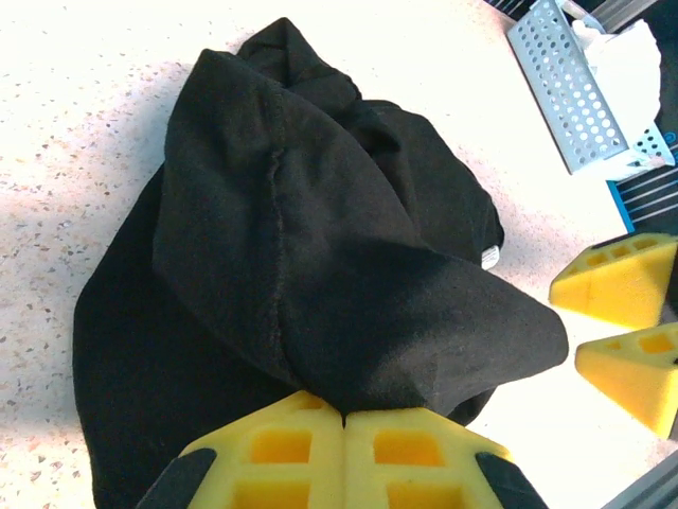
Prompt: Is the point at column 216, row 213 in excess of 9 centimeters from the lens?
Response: Yes.

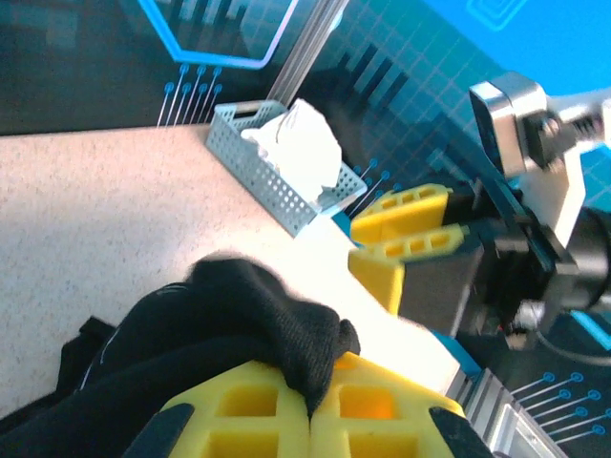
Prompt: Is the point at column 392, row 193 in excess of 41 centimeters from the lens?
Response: No.

